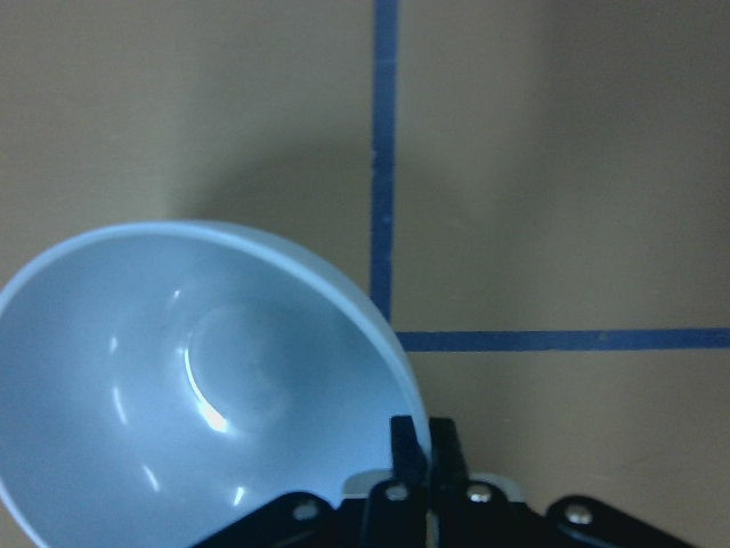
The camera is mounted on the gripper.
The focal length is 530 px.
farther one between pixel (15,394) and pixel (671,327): Pixel (671,327)
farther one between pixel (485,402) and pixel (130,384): Pixel (485,402)
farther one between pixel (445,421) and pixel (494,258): Pixel (494,258)
